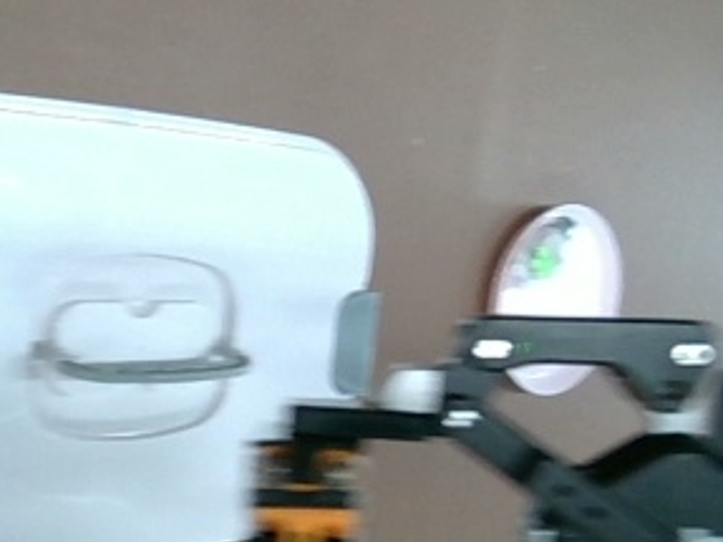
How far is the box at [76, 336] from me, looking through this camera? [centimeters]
Depth: 46.9cm.
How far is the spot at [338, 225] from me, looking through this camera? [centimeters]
Depth: 58.0cm.
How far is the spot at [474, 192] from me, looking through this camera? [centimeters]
Depth: 89.9cm.
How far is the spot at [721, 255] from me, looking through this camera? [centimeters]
Depth: 121.1cm.
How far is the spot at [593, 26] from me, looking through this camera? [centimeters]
Depth: 98.6cm.
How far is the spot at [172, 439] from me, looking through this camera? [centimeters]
Depth: 51.4cm.
